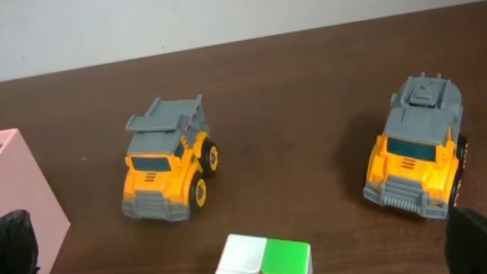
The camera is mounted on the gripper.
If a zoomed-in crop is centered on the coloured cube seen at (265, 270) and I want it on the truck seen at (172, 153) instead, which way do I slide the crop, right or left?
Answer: Left
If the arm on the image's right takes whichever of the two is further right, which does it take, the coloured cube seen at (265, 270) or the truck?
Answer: The coloured cube
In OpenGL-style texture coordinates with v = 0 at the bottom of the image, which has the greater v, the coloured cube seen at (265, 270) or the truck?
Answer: The truck
